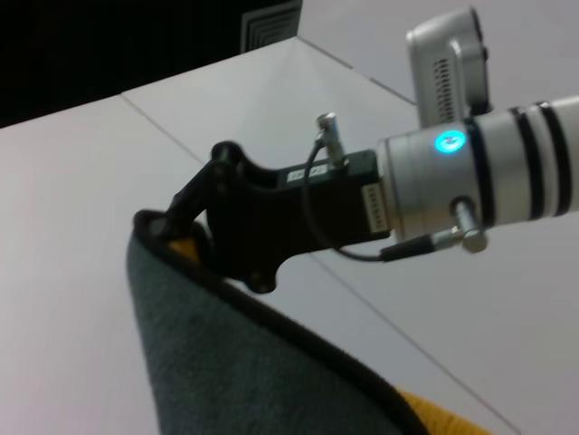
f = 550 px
The camera sees the spot at pixel <195, 122> at a depth of 75.2 centimeters.
The picture puts the spot at pixel <470, 307> at a depth of 57.1 centimeters.
Seen from the camera, the spot at pixel <281, 66> lies at a depth of 85.6 centimeters.
The z-distance from the camera to the spot at pixel <339, 34> is 86.1 centimeters.
The camera's distance to the spot at pixel <326, 265> comes out to 60.0 centimeters.
Of the spot at pixel <575, 228> and the spot at pixel <381, 84>, the camera is closer to the spot at pixel <575, 228>.
A string stretched from the spot at pixel <575, 228> to the spot at pixel <326, 265> would measure 31.0 centimeters.
